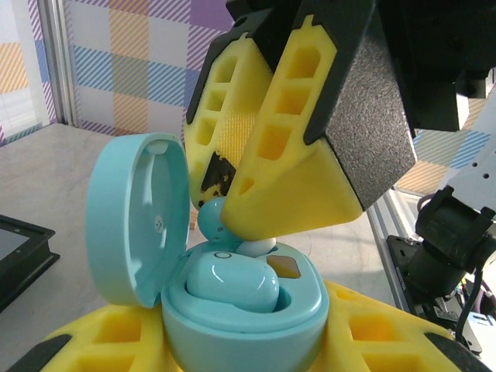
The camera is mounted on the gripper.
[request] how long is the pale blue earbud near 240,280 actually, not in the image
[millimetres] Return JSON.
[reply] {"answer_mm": 20}
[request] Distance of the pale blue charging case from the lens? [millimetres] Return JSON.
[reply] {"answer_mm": 72}
